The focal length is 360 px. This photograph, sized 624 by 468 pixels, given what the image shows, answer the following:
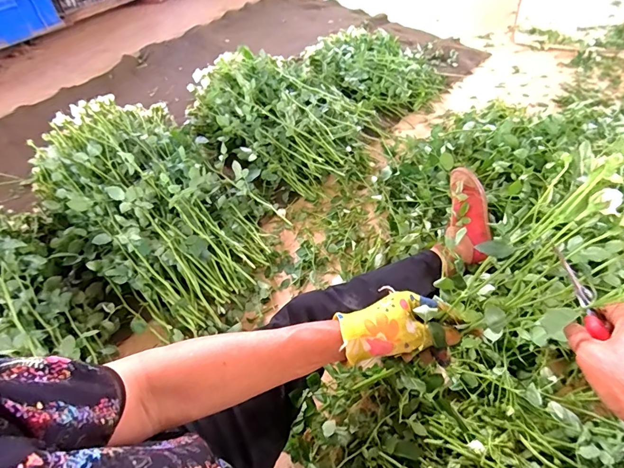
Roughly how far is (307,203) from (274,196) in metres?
0.098

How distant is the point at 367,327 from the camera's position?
1.250ft

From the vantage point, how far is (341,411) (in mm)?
672

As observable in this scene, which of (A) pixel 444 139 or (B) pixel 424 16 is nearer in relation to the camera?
(A) pixel 444 139

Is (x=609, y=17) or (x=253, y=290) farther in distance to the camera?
(x=609, y=17)

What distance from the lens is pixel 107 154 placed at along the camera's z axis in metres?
0.830

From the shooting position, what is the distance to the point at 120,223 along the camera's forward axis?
2.594 ft

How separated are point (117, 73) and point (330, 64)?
34.31 inches

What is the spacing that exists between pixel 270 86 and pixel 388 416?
0.891m

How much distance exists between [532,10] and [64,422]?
201.7cm

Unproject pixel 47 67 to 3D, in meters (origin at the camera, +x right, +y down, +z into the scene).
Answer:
(-1.176, -0.744, 1.603)

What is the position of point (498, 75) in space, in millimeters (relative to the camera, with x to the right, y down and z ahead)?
(667, -569, 1288)

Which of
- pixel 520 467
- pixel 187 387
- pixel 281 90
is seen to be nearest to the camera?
pixel 187 387

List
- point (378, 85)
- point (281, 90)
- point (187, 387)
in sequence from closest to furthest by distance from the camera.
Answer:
point (187, 387), point (281, 90), point (378, 85)

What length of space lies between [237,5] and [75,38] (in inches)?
30.28

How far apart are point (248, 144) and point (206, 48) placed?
2.613 ft

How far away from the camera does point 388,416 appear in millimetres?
645

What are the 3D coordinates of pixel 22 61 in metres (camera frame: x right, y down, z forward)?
(-1.262, -0.753, 1.571)

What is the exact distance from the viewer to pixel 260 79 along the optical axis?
3.430ft

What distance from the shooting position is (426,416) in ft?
2.080

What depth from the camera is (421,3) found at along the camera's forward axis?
1660 millimetres

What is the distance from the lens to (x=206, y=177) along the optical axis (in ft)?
2.876

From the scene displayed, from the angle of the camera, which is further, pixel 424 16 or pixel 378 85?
pixel 424 16
